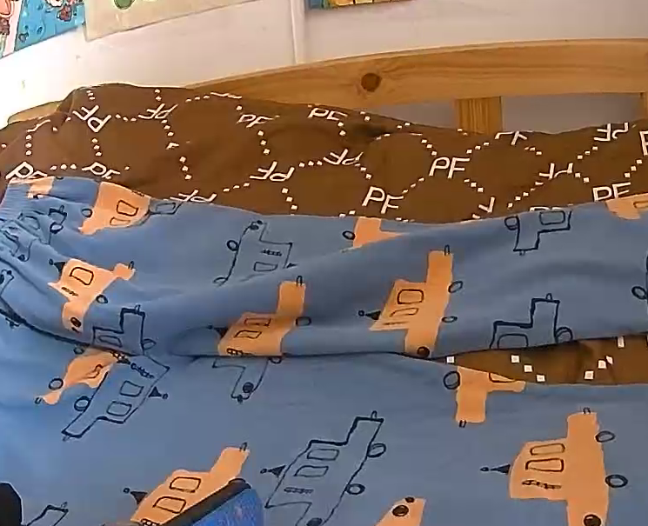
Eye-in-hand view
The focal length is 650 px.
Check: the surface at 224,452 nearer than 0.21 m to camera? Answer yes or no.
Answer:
no
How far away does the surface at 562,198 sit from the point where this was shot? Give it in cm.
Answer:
About 51.7 cm.
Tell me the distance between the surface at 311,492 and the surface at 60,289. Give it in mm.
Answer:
Around 222 mm, point to point.
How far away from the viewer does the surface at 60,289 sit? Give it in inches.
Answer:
Maybe 15.8 in.
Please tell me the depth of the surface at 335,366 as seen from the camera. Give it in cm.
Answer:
Roughly 36.7 cm.
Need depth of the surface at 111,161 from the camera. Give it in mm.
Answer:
It's roughly 564 mm from the lens.
